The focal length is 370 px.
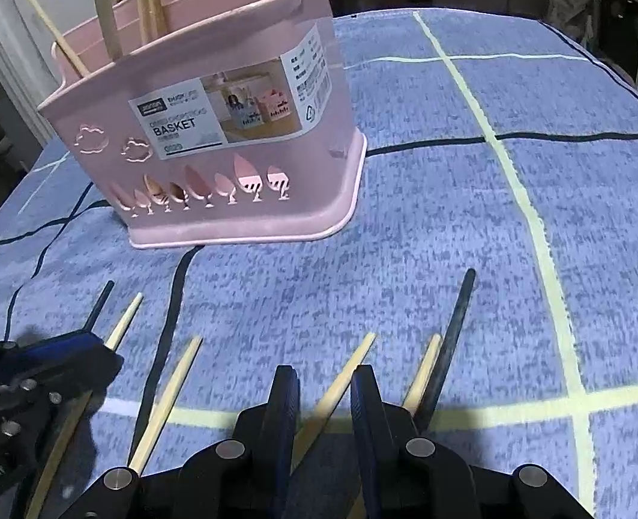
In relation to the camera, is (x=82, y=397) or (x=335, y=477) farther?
(x=82, y=397)

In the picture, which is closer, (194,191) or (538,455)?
(538,455)

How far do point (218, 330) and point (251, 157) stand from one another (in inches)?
2.99

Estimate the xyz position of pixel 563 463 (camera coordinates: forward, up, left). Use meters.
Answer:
(0.086, -0.064, -0.079)

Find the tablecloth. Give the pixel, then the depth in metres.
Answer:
(623,218), 0.133 metres

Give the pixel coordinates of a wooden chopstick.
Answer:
[344, 384]

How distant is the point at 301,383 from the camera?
0.13 metres

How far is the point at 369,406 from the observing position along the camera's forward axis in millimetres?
93

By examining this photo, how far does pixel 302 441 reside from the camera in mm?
115

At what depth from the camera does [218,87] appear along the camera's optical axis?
126 mm

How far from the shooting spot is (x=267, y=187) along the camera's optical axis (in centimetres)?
16.4

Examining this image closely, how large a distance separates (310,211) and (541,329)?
113 millimetres

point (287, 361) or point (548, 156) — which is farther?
point (548, 156)

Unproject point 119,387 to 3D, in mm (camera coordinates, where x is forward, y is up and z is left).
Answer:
(148, -58, 94)

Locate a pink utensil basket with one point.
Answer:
[227,135]

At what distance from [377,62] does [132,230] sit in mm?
256

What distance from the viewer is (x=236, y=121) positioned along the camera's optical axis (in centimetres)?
13.8

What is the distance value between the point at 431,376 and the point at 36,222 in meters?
0.38

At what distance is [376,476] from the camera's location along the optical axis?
0.07m

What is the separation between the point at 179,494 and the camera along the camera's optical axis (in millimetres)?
59
